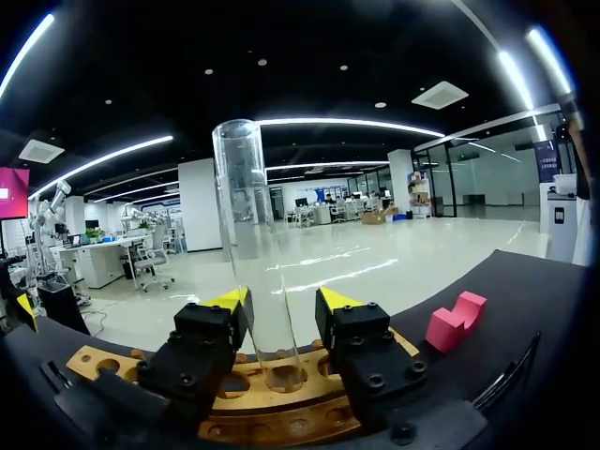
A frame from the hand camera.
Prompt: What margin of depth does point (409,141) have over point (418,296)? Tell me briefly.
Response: Estimated 3.47 m.

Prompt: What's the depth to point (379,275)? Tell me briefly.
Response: Approximately 2.20 m.

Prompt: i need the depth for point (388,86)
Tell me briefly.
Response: 2.60 m or so.

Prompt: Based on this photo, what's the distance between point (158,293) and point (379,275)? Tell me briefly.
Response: 2.86 m or so.

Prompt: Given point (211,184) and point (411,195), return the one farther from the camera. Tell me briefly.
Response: I'd go with point (411,195).

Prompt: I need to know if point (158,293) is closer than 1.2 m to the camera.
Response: no

